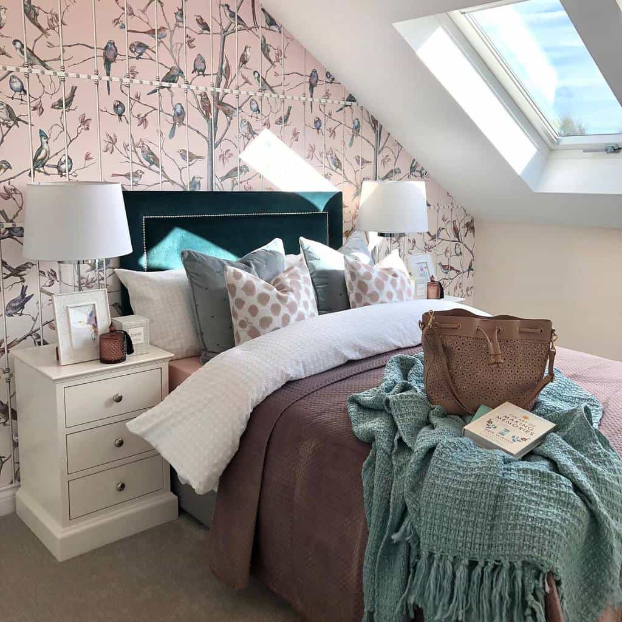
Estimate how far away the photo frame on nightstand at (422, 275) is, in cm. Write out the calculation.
Edges: (416, 253), (426, 297)
Real span ~ 27.4 cm
Span in the image = sqrt((426 - 416)**2 + (297 - 253)**2) = 45 px
Focal length ~ 680 px
Depth = focal length * real span / span in the image = 680 * 27.4 / 45 = 414.0 cm
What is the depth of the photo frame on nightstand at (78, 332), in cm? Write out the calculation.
Edges: (82, 290), (82, 362)
Real span ~ 25.6 cm
Span in the image = 362 - 290 = 72 px
Depth = focal length * real span / span in the image = 680 * 25.6 / 72 = 241.8 cm
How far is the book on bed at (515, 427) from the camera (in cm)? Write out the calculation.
Edges: (463, 434), (555, 426)
Real span ~ 22.9 cm
Span in the image = sqrt((555 - 463)**2 + (434 - 426)**2) = 92 px
Depth = focal length * real span / span in the image = 680 * 22.9 / 92 = 169.3 cm
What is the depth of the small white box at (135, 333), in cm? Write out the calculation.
Edges: (134, 315), (134, 354)
Real span ~ 14.6 cm
Span in the image = 354 - 315 = 39 px
Depth = focal length * real span / span in the image = 680 * 14.6 / 39 = 254.6 cm
